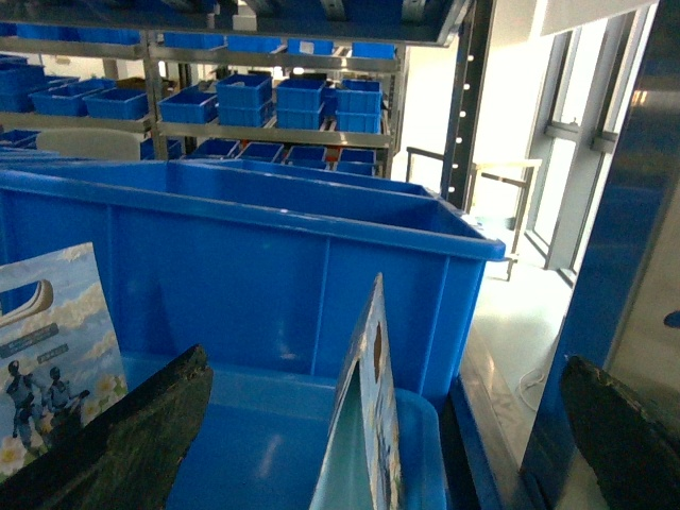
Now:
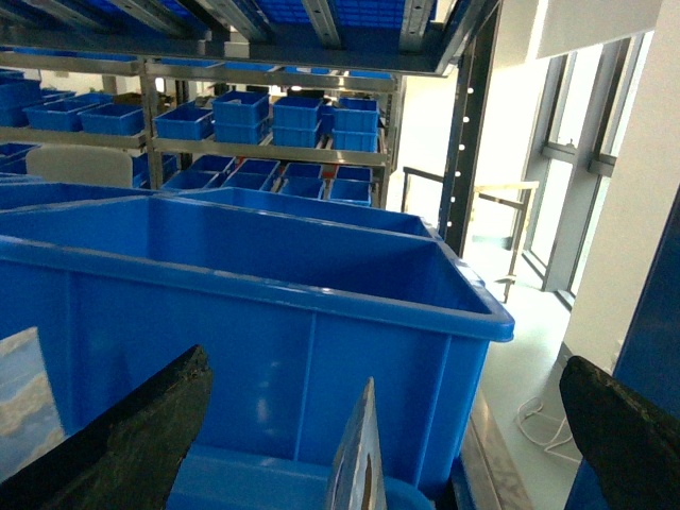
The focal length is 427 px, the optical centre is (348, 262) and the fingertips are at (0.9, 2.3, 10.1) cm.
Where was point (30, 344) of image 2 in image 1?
[88, 257]
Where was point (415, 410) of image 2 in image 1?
[419, 326]
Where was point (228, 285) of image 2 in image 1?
[251, 215]
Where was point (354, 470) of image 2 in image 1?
[364, 332]
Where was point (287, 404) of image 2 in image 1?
[304, 326]
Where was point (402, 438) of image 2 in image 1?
[406, 352]
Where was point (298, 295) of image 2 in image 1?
[313, 222]
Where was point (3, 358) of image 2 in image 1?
[69, 264]
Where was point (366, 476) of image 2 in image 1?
[376, 339]
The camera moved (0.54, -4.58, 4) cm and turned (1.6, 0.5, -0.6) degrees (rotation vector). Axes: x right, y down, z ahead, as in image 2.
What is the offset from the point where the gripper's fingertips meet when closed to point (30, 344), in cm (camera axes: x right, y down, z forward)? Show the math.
Match in image 1: (88, 257)
Lens distortion: small
Corrected for the turn = (88, 257) rotated by (-1.6, -0.5, 0.6) degrees = (83, 266)
Parallax in y = 266 − 344 = -78 px
Pixels from centre = 266 − 262 = 4 px
Depth = (focal length × move down − pixels from centre × move ahead) / parallax = (427 × (-4.58) − 4 × 4) / (-78) = (-1955.66 − 16) / (-78) = -1971.66 / (-78) = 25.3 cm
Right of the camera ≈ -19.0 cm
Down from the camera ≈ 5.0 cm
From the fingertips = (right, down, depth) − fingertips = (-19.0, 5.0, 25.3) − (0.9, 2.3, 10.1) = (-19.9, 2.7, 15.2) cm
Would closing now pinch that exact spot? no
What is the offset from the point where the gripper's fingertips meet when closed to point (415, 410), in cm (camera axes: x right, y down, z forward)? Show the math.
Match in image 1: (419, 326)
Lens distortion: small
Corrected for the turn = (419, 326) rotated by (-1.6, -0.5, 0.6) degrees = (415, 339)
Parallax in y = 339 − 410 = -71 px
Pixels from centre = 339 − 262 = 77 px
Depth = (focal length × move down − pixels from centre × move ahead) / parallax = (427 × (-4.58) − 77 × 4) / (-71) = (-1955.66 − 308) / (-71) = -2263.66 / (-71) = 31.9 cm
Right of the camera = (x − centre x) × depth / focal length = (415 − 348) × 31.9 / 427 = 5.0 cm
Down from the camera = (y − centre y) × depth / focal length = (410 − 262) × 31.9 / 427 = 11.1 cm
From the fingertips = (right, down, depth) − fingertips = (5.0, 11.1, 31.9) − (0.9, 2.3, 10.1) = (4.1, 8.8, 21.8) cm
Would closing now pinch that exact spot? no
